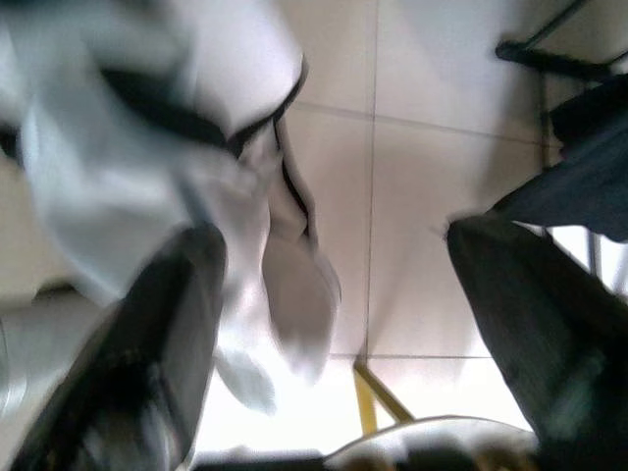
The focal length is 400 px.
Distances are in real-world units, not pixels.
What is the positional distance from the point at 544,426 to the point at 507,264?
0.030m

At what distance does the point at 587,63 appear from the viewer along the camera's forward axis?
100.2 centimetres

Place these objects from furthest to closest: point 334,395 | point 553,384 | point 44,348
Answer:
point 334,395, point 44,348, point 553,384

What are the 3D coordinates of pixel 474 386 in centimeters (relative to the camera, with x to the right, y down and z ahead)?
(36.6, 35.0, 87.5)

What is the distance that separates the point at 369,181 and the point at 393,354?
0.389 m

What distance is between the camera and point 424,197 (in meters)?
0.910

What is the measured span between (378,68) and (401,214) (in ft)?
1.149

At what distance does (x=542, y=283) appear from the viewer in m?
0.066

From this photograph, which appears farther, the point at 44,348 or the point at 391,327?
the point at 391,327

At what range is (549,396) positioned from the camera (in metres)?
0.068

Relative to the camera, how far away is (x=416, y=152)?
0.919 meters

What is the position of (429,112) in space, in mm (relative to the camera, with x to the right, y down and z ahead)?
(280, -280, 931)

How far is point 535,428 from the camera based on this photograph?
73 millimetres

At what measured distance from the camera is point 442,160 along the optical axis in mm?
924

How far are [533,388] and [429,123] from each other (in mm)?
934

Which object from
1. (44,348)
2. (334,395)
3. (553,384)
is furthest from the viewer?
(334,395)

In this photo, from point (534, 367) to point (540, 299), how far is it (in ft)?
0.046

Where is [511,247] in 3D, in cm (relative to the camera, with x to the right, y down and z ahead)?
(3.9, 0.3, 7.6)

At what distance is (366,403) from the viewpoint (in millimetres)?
808

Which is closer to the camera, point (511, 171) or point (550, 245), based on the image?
point (550, 245)

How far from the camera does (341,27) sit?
3.011 feet

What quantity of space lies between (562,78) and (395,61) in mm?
443

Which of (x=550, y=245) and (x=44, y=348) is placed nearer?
(x=550, y=245)
